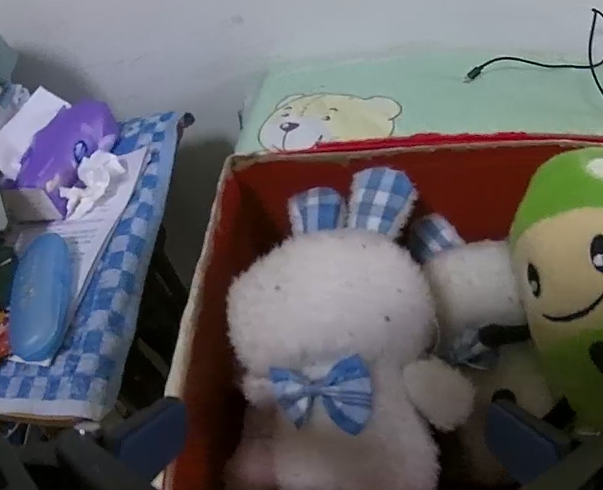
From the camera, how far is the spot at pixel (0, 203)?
About 42.5 cm from the camera.

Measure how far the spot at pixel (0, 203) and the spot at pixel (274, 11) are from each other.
Close to 40.8 cm.

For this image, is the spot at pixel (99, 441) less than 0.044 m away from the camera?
No

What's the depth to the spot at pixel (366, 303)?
That's 15.9 cm.

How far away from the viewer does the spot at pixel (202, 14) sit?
About 57.4 cm from the camera.

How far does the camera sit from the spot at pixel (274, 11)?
I'd say 56.8 cm.

